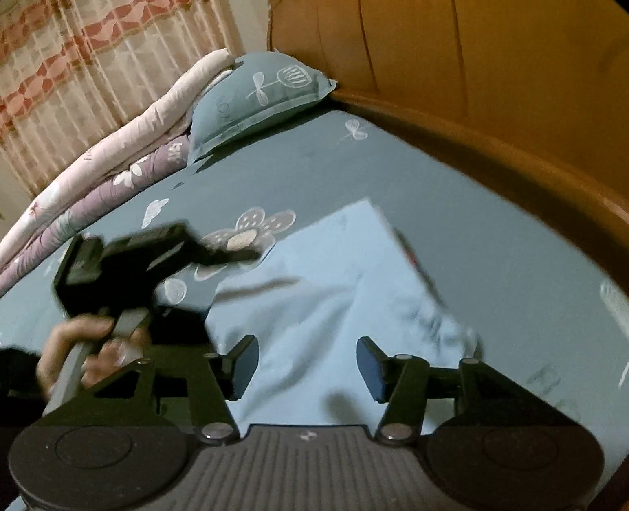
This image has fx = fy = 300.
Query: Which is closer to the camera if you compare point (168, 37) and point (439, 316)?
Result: Point (439, 316)
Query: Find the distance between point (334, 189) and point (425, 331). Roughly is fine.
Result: 0.29 m
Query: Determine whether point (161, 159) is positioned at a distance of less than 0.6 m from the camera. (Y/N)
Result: N
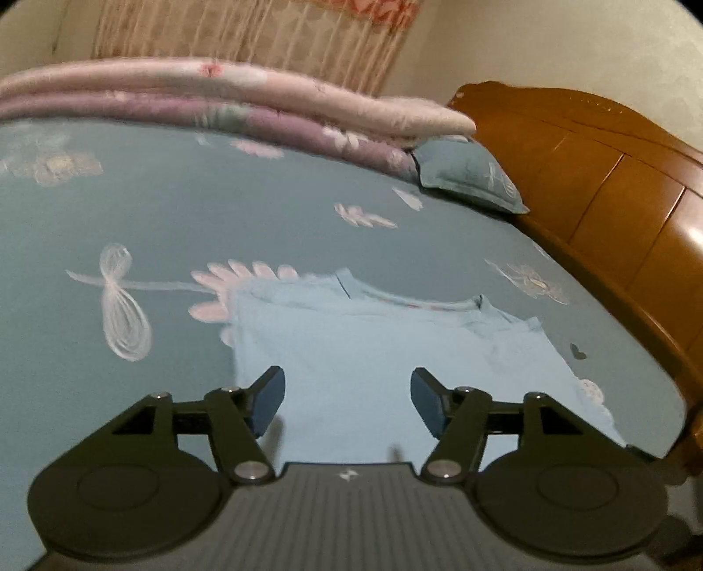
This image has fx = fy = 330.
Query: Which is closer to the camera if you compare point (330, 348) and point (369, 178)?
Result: Point (330, 348)
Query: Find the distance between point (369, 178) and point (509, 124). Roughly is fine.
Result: 0.84 m
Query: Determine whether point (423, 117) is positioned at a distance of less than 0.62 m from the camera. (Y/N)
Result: N
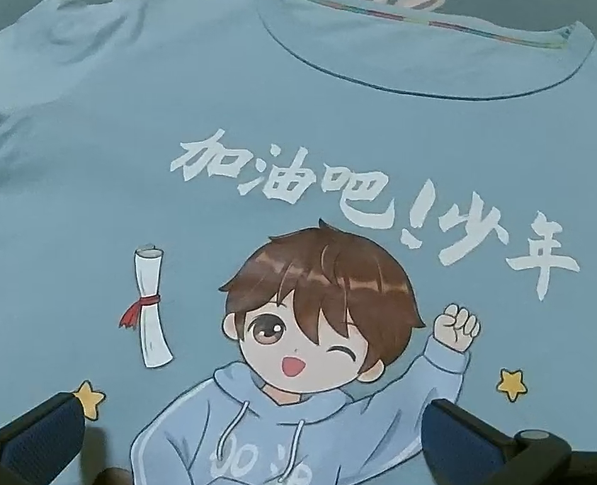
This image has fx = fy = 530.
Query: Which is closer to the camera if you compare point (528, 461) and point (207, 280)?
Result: Point (528, 461)
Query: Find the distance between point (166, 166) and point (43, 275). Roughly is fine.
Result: 0.07 m
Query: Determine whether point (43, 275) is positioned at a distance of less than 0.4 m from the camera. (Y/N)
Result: Y
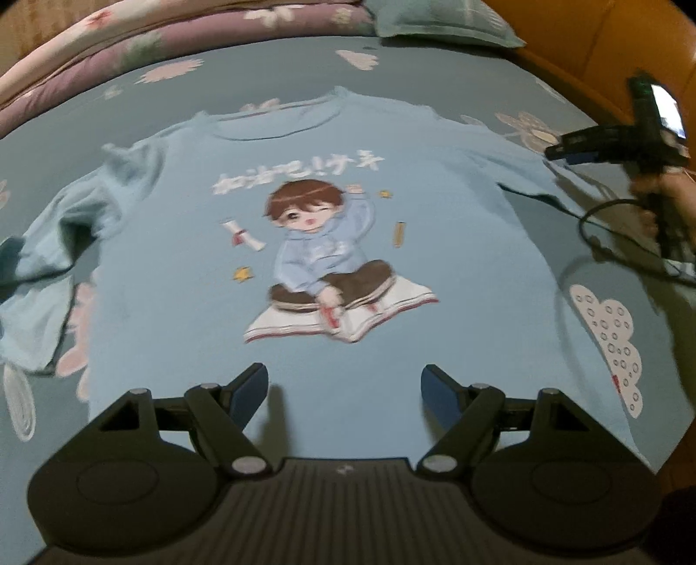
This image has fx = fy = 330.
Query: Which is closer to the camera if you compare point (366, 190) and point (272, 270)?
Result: Point (272, 270)
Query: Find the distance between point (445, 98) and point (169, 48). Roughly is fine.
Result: 0.66 m
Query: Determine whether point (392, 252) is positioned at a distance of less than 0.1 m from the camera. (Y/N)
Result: N
